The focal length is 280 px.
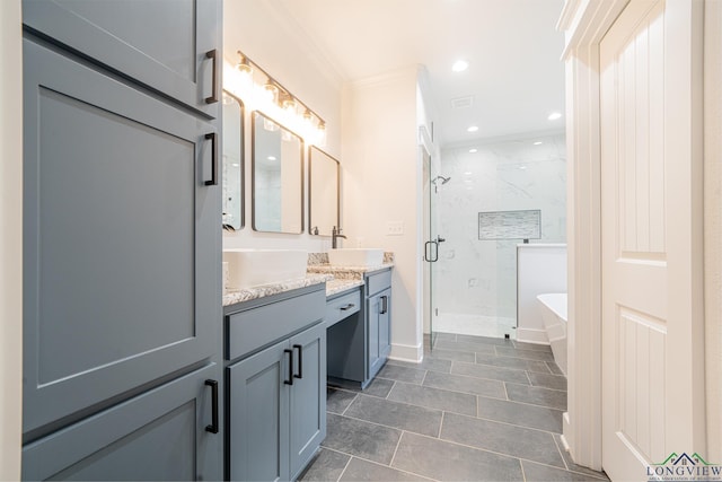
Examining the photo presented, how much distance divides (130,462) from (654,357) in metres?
1.55

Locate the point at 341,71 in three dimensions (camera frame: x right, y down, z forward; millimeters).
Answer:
(-187, -1603, 2643)

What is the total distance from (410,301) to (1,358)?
2417mm

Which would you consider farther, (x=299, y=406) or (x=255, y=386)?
(x=299, y=406)

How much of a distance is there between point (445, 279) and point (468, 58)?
2986 mm

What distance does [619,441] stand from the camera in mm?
1161

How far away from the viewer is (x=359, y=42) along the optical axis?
7.40 ft

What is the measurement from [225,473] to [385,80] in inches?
117

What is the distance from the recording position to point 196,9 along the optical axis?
77 centimetres

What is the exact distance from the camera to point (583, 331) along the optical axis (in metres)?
1.31

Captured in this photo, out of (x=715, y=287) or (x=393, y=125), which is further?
(x=393, y=125)

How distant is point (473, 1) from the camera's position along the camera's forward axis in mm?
1856

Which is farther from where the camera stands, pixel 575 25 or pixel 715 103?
pixel 575 25

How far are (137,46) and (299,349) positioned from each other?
1041 mm

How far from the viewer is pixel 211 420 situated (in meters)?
0.78

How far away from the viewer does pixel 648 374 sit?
0.99 meters

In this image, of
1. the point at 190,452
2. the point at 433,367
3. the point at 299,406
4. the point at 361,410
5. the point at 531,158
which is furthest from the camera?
the point at 531,158

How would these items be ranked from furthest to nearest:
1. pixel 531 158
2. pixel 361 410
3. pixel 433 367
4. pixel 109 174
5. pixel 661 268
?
1. pixel 531 158
2. pixel 433 367
3. pixel 361 410
4. pixel 661 268
5. pixel 109 174

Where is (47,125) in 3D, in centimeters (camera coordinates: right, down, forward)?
(-56, -20, 50)

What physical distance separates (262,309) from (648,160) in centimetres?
146

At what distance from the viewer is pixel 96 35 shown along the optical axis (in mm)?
558

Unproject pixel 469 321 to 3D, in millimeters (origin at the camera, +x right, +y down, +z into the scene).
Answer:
(1551, 1141, 3973)

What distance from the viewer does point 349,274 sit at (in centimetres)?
207
